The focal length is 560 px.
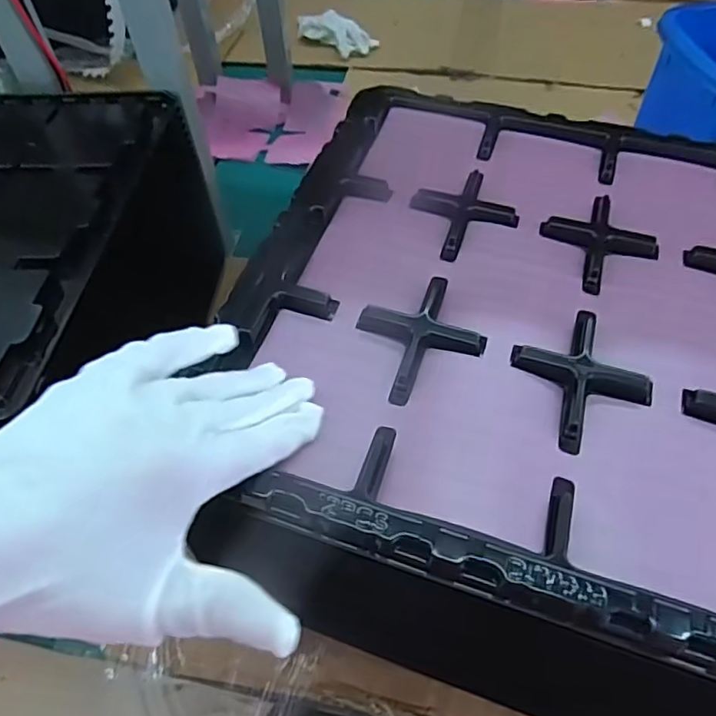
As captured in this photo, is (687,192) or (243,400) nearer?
(243,400)

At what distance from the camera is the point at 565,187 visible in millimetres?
374

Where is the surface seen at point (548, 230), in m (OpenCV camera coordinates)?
(0.116, -0.077, 0.344)

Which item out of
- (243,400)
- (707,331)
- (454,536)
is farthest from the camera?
(707,331)

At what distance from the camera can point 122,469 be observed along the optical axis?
183 mm

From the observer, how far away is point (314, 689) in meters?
0.374

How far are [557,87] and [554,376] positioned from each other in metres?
0.774

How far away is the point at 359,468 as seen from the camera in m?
0.248

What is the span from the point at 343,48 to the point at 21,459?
0.930m

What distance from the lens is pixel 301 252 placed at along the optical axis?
1.086 feet

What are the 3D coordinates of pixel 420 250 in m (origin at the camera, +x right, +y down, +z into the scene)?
(0.037, -0.064, 0.336)

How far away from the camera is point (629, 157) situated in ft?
1.272

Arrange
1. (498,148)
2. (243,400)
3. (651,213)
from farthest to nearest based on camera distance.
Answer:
(498,148) > (651,213) > (243,400)

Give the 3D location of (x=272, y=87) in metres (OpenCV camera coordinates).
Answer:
(-0.124, -0.392, 0.819)

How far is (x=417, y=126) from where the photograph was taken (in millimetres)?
408

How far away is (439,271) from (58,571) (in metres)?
0.238

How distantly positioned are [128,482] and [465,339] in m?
0.173

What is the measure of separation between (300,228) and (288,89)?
1.897 ft

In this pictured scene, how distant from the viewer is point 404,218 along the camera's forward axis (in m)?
0.353

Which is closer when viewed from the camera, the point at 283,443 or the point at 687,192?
the point at 283,443

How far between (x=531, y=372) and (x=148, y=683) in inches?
13.30

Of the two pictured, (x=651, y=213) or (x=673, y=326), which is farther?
(x=651, y=213)

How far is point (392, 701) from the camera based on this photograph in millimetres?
379
